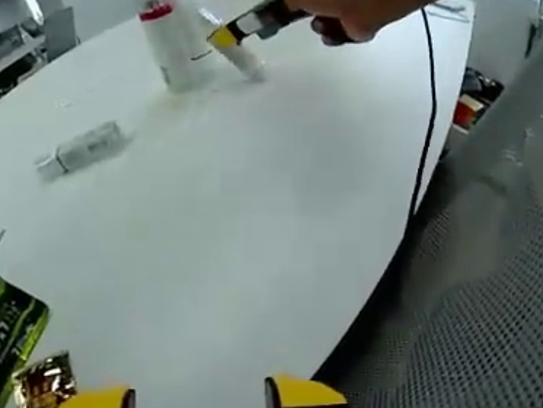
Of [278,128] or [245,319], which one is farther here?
[278,128]

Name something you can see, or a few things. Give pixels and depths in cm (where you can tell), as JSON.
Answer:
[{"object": "black cable", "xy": [434, 98]}, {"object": "gold sachet", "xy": [42, 386], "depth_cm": 14.7}, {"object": "red-collared bottle", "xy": [172, 34], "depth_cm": 34.6}, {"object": "clear bottle", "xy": [79, 150]}]

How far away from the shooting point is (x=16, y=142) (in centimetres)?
41.3

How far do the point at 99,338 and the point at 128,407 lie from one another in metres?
0.13

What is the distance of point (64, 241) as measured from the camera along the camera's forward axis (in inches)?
9.52

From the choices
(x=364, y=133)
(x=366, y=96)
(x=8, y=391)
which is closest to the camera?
(x=8, y=391)

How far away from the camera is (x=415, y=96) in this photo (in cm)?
35.7

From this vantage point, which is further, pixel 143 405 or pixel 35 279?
pixel 35 279

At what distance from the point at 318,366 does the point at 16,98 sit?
0.97m

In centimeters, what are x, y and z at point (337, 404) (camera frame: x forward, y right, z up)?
(8.5, 2.5, -6.4)

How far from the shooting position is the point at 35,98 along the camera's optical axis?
561 mm

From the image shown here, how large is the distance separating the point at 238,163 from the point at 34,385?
0.862 ft

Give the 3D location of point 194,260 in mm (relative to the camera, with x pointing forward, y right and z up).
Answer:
(220, -57, -42)

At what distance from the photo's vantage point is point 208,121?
34.3 cm

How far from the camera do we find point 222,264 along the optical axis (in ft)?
0.71

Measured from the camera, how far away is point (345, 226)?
9.11 inches

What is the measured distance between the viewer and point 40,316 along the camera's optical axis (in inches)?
7.35

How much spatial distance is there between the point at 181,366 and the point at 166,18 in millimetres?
386
